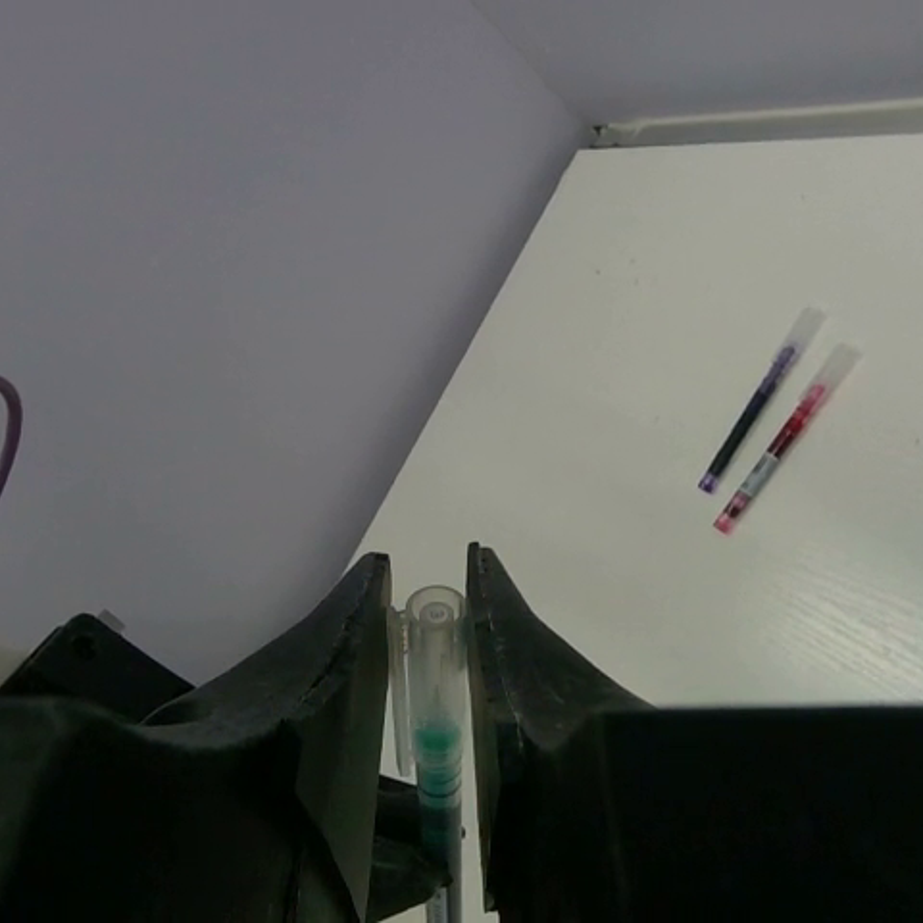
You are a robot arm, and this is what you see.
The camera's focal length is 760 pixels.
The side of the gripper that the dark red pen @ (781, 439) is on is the right.
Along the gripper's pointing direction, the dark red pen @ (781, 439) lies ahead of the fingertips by 24 cm.
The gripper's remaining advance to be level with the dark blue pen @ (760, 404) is 27 cm.
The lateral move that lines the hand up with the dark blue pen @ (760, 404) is 21 cm to the right.
